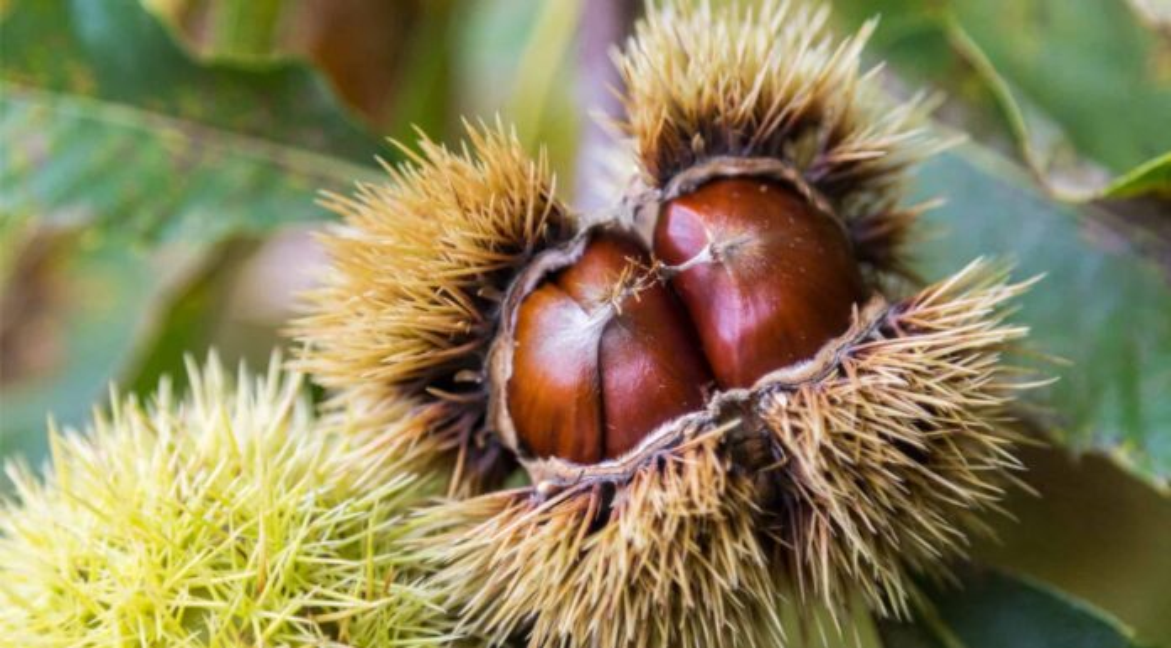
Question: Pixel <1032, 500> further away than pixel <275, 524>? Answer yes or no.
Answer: Yes

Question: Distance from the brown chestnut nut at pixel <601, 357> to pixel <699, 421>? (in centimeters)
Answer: 1.4 cm

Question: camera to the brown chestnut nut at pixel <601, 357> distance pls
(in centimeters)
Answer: 20.7 cm

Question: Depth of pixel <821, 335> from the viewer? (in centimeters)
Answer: 20.9 cm

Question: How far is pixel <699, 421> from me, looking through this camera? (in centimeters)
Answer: 20.5 cm

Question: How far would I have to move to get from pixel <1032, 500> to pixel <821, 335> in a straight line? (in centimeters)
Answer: 5.4 cm

